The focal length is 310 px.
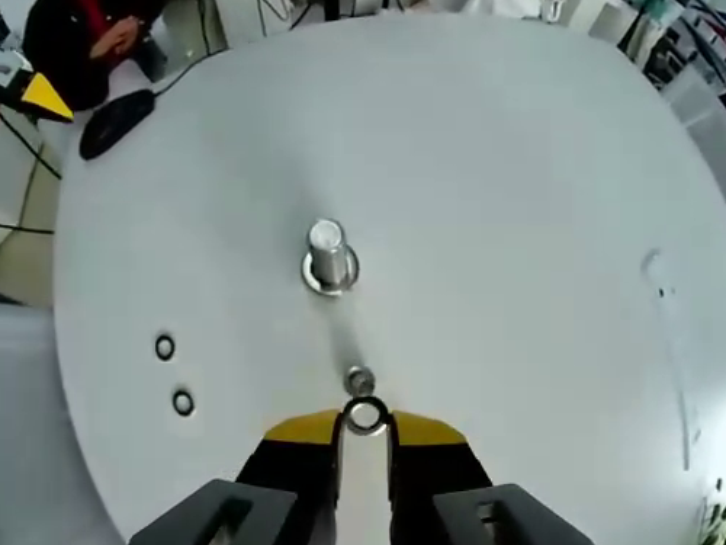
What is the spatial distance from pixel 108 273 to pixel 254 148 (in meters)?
0.165

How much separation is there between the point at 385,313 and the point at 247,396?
10.4 centimetres

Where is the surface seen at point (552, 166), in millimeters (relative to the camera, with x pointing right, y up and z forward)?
(184, 103, 246)

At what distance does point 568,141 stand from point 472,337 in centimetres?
25.0

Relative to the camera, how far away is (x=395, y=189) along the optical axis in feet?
0.737

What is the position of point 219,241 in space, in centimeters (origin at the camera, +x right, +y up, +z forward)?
(-10.3, 2.3, 20.6)

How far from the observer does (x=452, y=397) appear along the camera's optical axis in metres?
0.181

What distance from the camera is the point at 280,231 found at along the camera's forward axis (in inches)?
8.28

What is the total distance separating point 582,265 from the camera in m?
0.216

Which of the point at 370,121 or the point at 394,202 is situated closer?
the point at 394,202

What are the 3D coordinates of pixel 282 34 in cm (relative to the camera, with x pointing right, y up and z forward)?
(-9.6, 29.7, 29.0)

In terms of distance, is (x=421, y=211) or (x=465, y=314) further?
(x=421, y=211)

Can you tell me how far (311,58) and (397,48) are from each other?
0.324 feet

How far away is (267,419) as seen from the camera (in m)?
0.172

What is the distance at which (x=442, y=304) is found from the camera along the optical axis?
7.86 inches

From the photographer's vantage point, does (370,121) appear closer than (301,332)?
No

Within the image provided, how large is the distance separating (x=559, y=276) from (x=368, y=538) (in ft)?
0.783

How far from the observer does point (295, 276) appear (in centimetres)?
20.1

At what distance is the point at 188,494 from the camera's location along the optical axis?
149 millimetres

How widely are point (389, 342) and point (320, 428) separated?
107 mm

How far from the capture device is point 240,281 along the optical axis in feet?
0.650
